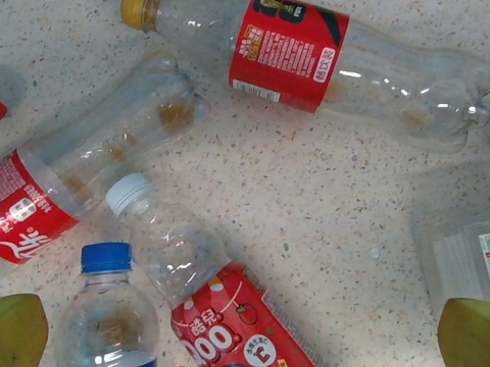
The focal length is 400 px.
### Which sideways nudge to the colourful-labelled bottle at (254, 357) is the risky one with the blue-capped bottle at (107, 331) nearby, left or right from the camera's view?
left

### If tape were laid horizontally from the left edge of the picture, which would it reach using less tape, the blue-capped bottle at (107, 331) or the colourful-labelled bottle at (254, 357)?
the blue-capped bottle

